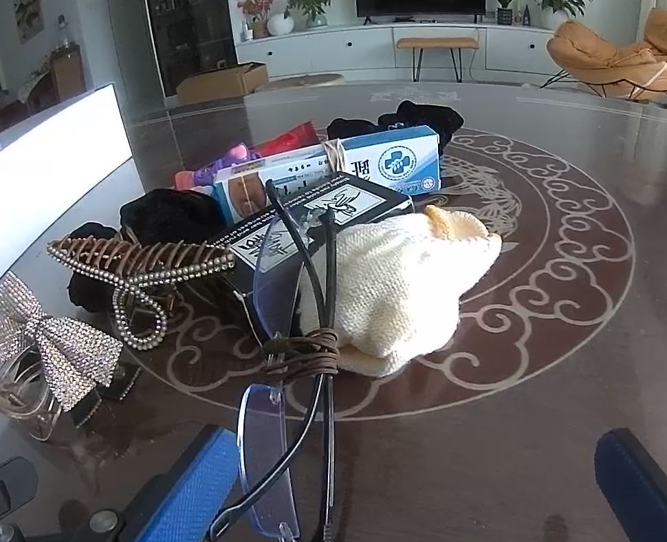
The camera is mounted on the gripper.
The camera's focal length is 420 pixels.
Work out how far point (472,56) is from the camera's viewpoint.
Somewhere near 2533 mm.
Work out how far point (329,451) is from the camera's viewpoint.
Somewhere near 132 mm.
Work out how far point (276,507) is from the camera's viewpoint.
Somewhere near 118 mm.
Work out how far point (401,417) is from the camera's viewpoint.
Somewhere near 145 mm.
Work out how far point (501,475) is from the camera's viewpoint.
Somewhere near 119 mm.
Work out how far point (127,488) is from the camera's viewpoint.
Somewhere near 137 mm.
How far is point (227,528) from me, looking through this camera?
Close to 115 mm.
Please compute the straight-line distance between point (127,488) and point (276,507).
Roughly 69 mm in a straight line.
